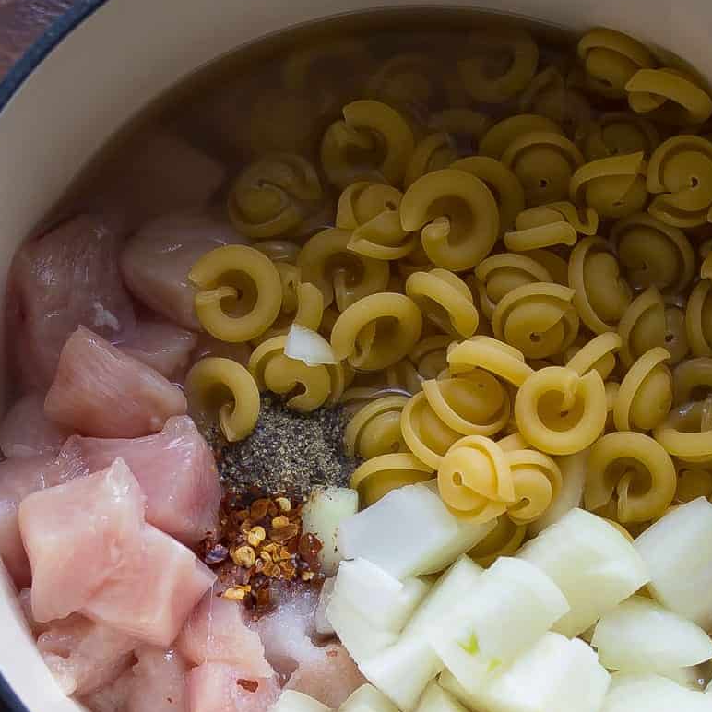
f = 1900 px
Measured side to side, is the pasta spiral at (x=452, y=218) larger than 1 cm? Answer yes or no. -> Yes.
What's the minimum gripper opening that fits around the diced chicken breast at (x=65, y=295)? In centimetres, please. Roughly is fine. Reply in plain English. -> Best guess: 3 cm.
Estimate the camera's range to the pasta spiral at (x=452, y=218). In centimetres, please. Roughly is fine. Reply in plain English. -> Its depth is about 48 cm.
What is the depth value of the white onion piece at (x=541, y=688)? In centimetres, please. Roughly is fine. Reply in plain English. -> Somewhere near 44 cm.
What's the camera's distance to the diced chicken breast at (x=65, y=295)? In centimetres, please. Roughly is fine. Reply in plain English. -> About 47 cm from the camera.
